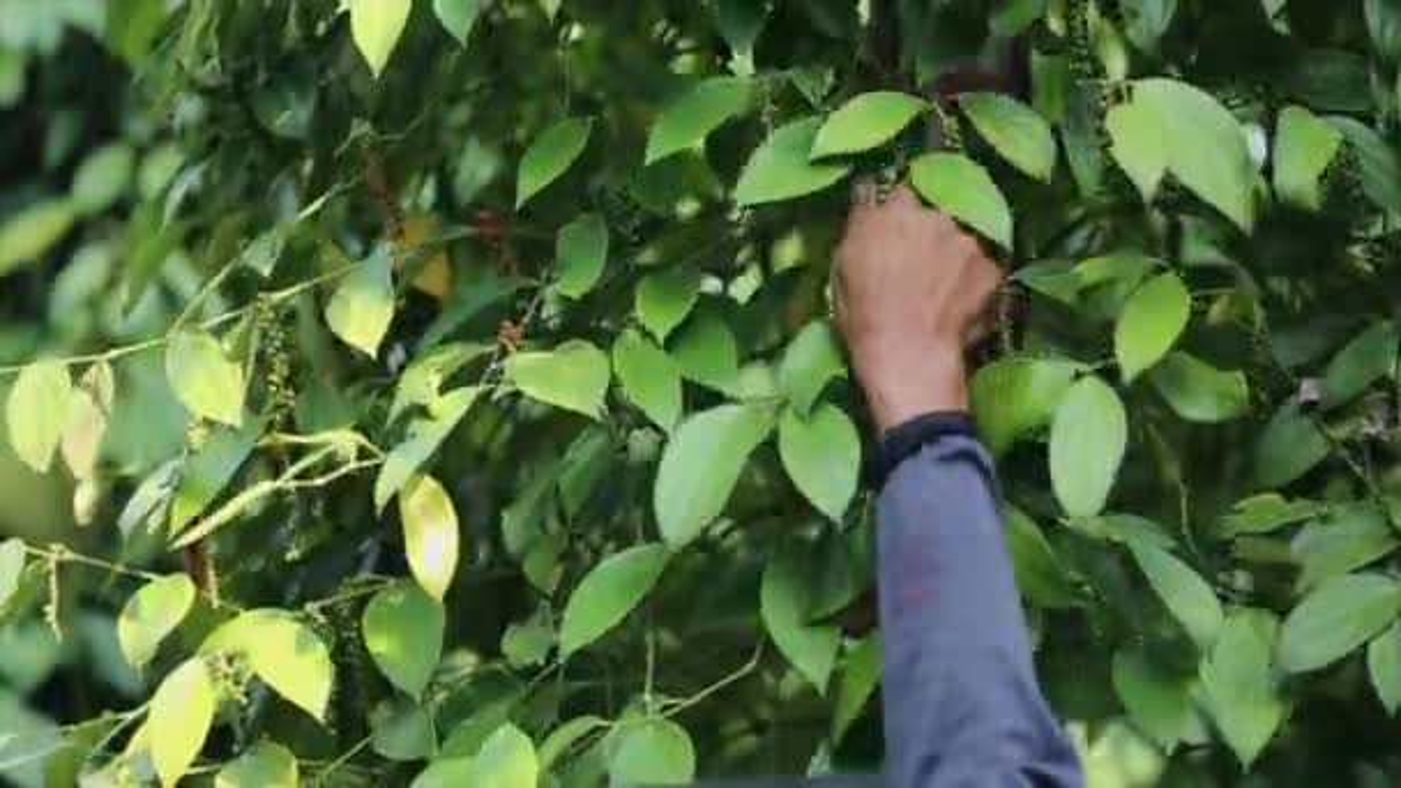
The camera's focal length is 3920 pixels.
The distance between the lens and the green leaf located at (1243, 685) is 2.191 metres.
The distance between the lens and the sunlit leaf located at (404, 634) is 2.301 metres.
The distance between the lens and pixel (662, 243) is 2.368 metres.
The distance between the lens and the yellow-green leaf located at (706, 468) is 2.169 metres.
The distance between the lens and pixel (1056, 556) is 2.227 metres.
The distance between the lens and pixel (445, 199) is 2.785 metres.
